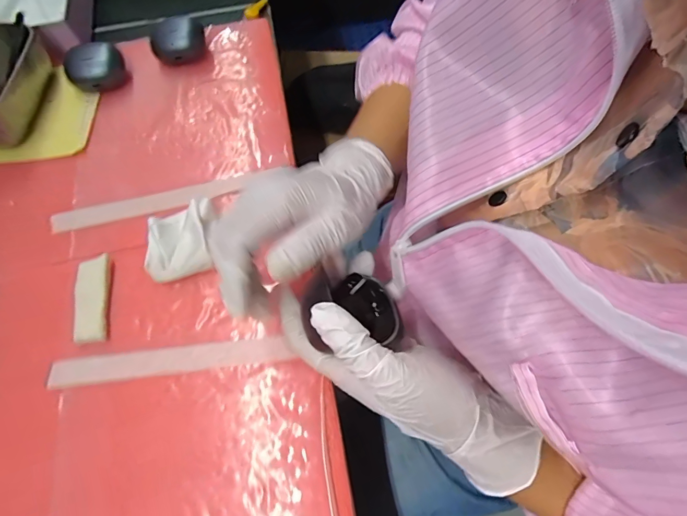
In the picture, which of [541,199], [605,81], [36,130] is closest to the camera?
[605,81]

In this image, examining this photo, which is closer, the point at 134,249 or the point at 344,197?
the point at 344,197

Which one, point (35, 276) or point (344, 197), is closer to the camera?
point (344, 197)

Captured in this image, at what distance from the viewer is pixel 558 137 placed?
0.20 m

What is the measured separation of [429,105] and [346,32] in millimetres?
1323

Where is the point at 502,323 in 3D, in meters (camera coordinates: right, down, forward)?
(0.076, 0.031, 0.183)

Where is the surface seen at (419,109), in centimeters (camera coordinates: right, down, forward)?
(4.4, -8.7, 22.3)

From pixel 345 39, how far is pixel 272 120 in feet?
3.82

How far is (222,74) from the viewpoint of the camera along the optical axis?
40.8cm

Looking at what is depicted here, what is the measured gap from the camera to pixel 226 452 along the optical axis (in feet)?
0.88

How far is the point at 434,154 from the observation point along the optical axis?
8.55 inches

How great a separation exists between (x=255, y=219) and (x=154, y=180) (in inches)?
7.87

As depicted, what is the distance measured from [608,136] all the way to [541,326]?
0.305ft

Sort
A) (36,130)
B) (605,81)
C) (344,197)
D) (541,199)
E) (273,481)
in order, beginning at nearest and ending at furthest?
1. (605,81)
2. (541,199)
3. (344,197)
4. (273,481)
5. (36,130)

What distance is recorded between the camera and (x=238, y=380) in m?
0.29

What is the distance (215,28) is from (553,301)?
0.44 metres

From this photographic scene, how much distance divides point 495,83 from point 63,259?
364 millimetres

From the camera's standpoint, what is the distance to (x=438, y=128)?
0.22 m

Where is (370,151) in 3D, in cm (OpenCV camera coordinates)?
(2.0, -7.7, 27.6)

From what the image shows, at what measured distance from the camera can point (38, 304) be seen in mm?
318

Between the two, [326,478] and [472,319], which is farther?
[326,478]

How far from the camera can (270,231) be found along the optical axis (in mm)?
210

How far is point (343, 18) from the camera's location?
1.30 metres
